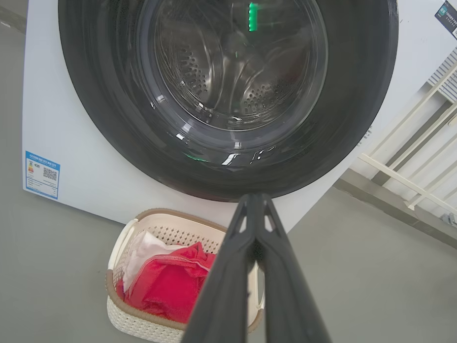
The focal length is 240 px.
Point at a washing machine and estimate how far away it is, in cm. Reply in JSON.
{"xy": [212, 95], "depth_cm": 44.2}
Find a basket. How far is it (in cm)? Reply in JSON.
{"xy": [179, 228], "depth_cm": 52.6}
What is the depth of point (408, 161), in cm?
158.5
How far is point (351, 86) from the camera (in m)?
0.368
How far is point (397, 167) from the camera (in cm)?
161.4
